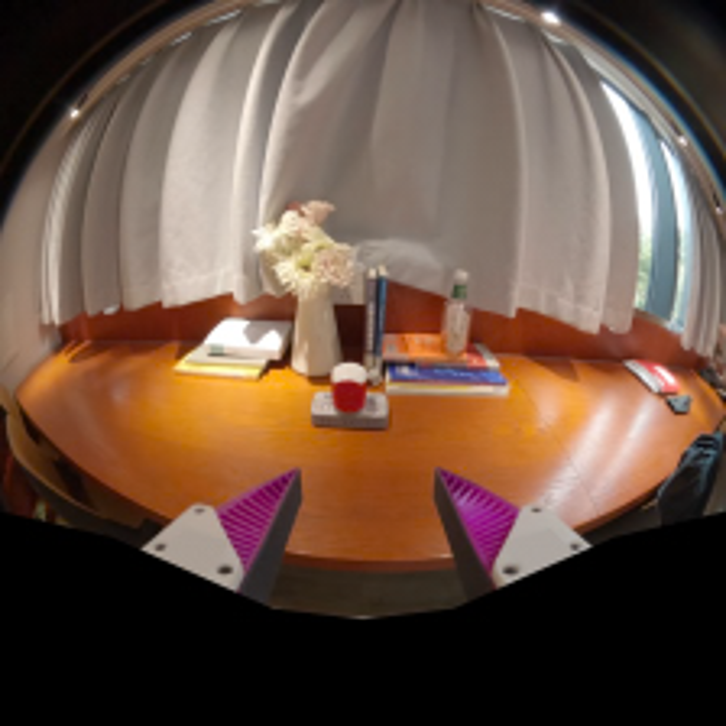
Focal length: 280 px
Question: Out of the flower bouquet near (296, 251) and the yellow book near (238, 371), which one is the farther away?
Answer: The yellow book.

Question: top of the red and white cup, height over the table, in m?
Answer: ~0.106 meters.

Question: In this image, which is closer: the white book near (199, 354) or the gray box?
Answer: The gray box.

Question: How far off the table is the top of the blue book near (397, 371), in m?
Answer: ~0.028 meters.

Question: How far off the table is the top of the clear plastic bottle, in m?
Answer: ~0.242 meters.

